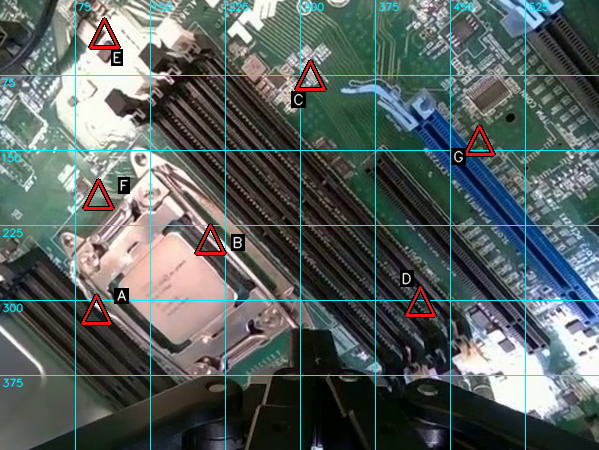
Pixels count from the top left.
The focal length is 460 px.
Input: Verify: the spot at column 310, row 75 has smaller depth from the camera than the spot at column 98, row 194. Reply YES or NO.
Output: YES
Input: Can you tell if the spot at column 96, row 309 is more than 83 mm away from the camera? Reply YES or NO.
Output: YES
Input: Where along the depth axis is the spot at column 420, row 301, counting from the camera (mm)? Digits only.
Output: 175
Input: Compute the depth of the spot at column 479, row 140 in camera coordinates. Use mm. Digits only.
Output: 153
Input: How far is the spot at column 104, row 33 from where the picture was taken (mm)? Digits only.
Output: 163
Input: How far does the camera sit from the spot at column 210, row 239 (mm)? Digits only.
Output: 178
